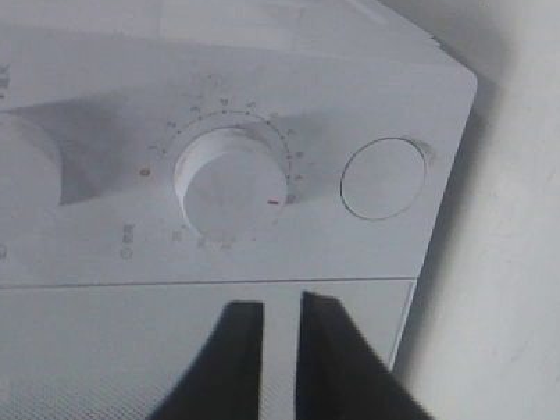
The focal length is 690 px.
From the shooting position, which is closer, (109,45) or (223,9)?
(109,45)

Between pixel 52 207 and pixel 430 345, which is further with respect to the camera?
pixel 430 345

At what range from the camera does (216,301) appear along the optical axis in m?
0.27

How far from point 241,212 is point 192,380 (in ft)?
0.49

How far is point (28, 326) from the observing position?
25.8cm

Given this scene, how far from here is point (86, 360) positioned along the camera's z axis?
0.27 m

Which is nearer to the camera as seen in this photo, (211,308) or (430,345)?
(211,308)

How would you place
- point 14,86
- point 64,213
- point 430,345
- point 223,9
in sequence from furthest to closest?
point 430,345 > point 223,9 > point 64,213 > point 14,86

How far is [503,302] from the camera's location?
26.9 centimetres

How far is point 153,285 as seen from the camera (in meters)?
0.26

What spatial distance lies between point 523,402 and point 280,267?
0.10m

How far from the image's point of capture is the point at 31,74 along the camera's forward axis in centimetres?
21.2

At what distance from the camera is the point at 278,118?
24.1 cm

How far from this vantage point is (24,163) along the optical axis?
0.21 meters

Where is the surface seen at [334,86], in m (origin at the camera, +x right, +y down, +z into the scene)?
(0.019, -0.043, 0.241)

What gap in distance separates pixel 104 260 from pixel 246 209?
5.7 cm

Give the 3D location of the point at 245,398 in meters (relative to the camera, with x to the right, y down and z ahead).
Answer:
(-0.004, 0.023, 0.088)

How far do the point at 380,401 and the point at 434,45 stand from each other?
22.0 centimetres

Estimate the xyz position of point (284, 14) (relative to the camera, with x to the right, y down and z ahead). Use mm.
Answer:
(2, -79, 275)

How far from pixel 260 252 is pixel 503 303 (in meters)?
0.10

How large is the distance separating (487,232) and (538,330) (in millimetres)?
45

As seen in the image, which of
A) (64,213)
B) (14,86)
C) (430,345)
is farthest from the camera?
(430,345)

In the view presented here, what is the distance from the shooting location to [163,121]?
0.23 m
